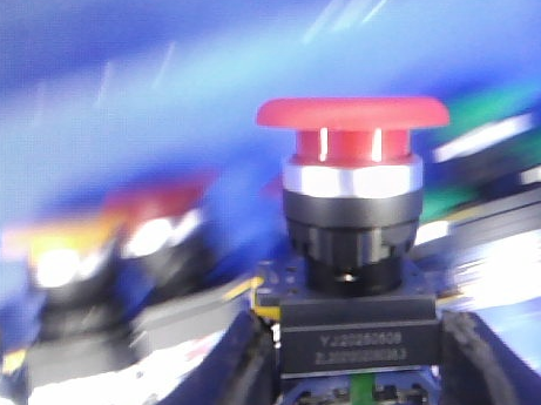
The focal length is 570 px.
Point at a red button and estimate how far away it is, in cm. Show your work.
Position in the image: (344, 130)
Opposite edges: (352, 98), (352, 166)
Apparent size = 166 - 98 = 68 px
True size ≈ 1.2 cm
Depth = focal length · true size / apparent size = 570 · 1.2 / 68 = 10.1 cm
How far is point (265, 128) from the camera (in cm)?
22.9
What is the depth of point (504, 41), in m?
0.242
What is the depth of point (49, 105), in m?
0.214
